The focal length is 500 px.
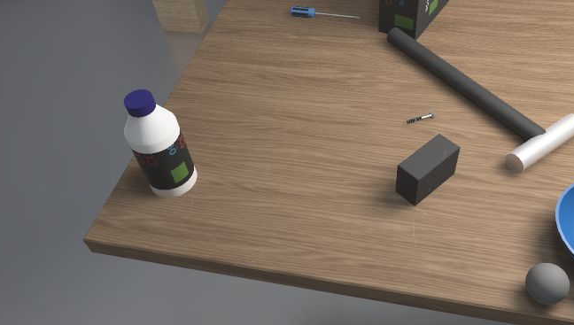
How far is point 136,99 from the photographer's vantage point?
1.787 feet

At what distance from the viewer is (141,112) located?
0.540 m

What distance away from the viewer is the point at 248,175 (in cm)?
63.6

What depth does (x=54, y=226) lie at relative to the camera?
1.654 m

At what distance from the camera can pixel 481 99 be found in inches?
25.63

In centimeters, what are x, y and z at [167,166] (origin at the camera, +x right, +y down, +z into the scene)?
(-13.5, 0.5, 58.7)

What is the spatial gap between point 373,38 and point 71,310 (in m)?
1.159

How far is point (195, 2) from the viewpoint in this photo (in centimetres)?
217.3

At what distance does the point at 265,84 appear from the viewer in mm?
748

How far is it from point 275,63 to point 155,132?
0.283 metres

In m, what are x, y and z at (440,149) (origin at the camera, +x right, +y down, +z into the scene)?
(0.175, -0.015, 0.565)

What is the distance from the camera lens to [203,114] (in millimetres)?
719

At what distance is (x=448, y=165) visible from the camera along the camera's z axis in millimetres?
572

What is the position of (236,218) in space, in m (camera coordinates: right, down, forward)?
(-0.058, 0.065, 0.595)
